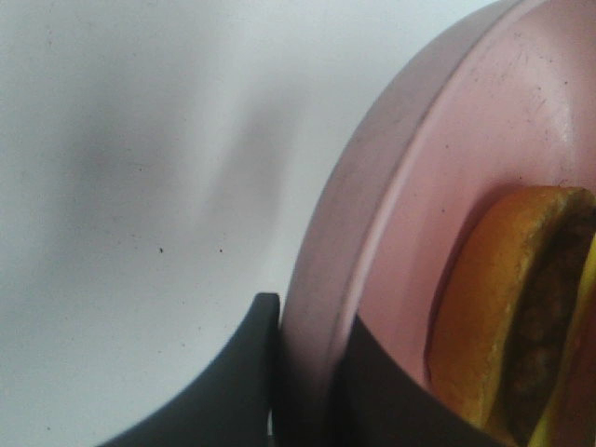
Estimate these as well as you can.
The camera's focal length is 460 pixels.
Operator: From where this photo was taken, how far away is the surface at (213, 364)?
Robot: 3.2 inches.
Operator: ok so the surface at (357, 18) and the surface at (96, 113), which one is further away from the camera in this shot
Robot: The surface at (357, 18).
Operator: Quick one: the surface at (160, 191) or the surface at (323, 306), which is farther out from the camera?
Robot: The surface at (160, 191).
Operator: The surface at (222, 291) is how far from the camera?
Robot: 9.4 inches.
